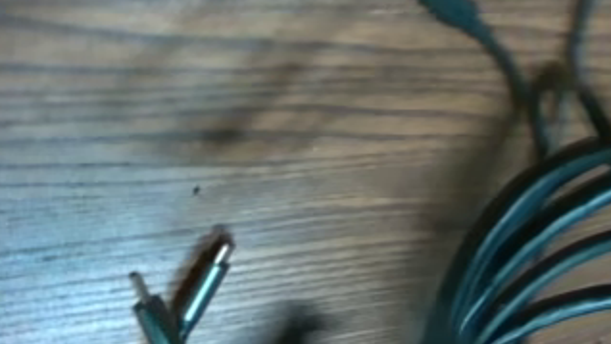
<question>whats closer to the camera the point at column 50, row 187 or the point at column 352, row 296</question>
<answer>The nearer one is the point at column 50, row 187.</answer>
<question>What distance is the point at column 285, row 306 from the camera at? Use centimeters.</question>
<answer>I'd estimate 24.4 centimeters.</answer>
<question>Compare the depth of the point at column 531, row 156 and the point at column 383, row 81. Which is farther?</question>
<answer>The point at column 531, row 156 is deeper.</answer>
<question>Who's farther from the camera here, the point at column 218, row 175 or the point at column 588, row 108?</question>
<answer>The point at column 588, row 108, I'd say.</answer>
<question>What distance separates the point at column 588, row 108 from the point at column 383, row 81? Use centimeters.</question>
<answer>I'd say 9.9 centimeters.</answer>
